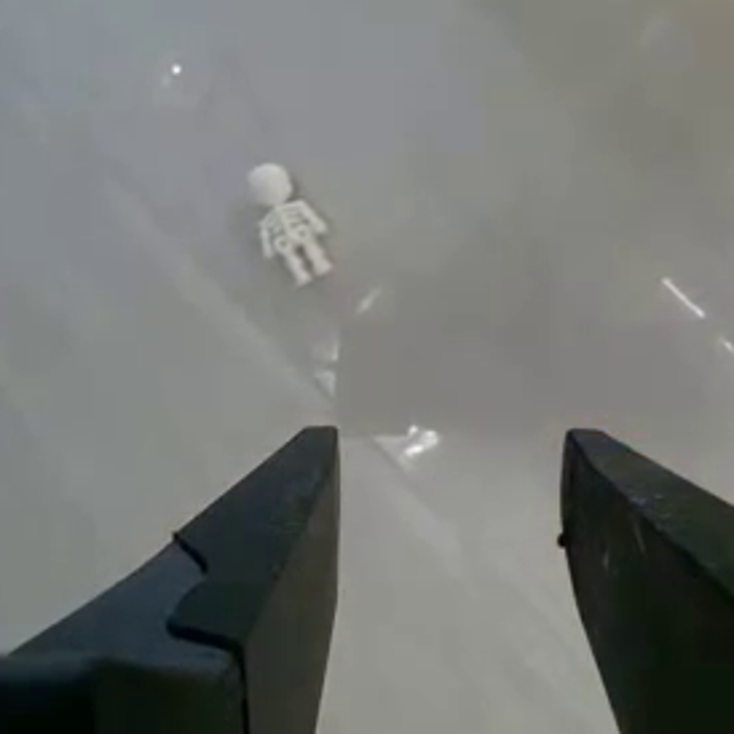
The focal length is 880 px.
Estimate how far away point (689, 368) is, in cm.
23.5
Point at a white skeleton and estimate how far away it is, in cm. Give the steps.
Location: (296, 226)
Opposite edges: (281, 166), (304, 285)
Apparent size = sqrt((304 - 281)^2 + (285 - 166)^2) = 121 px
Real size: about 3.4 cm
Depth = focal length * real size / apparent size = 880 * 3.4 / 121 = 24.7 cm
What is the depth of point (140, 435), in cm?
25.6
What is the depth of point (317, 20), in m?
0.244
